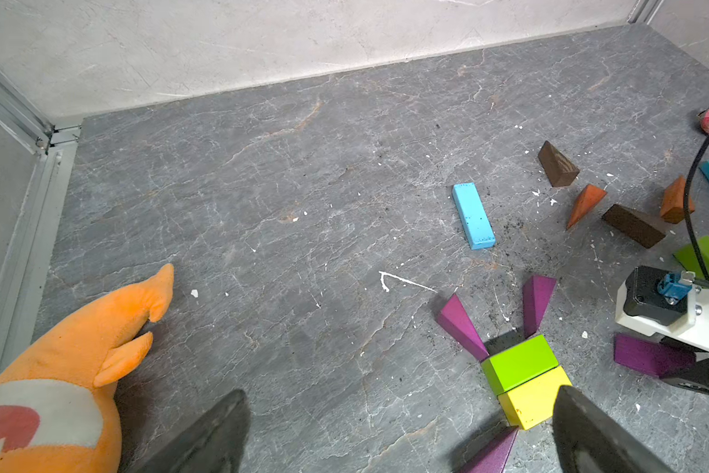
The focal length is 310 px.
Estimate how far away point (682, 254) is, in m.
0.374
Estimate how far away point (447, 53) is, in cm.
58.5
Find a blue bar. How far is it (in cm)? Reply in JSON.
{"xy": [473, 216], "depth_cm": 37.9}
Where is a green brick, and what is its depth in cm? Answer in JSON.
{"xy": [509, 368], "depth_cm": 27.8}
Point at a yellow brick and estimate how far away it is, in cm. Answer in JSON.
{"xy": [527, 402], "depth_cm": 26.5}
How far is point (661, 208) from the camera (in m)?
0.415
